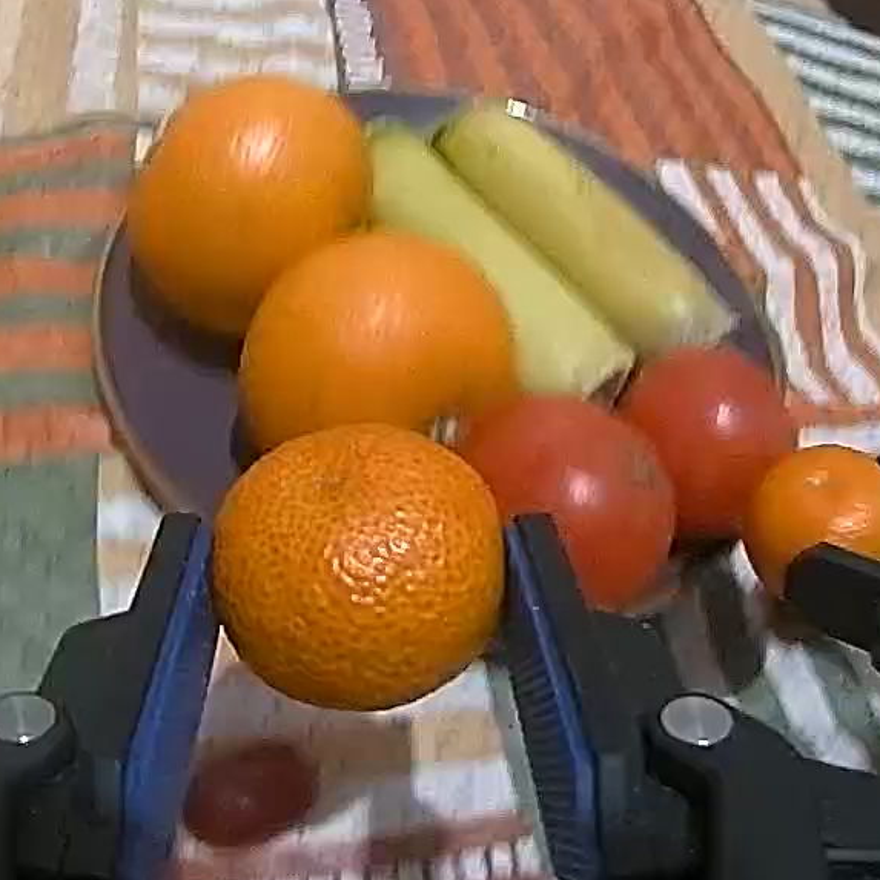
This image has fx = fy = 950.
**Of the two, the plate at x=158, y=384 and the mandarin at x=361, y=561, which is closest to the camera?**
The mandarin

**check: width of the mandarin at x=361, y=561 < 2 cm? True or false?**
False

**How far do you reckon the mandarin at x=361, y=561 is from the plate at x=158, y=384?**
~131 mm

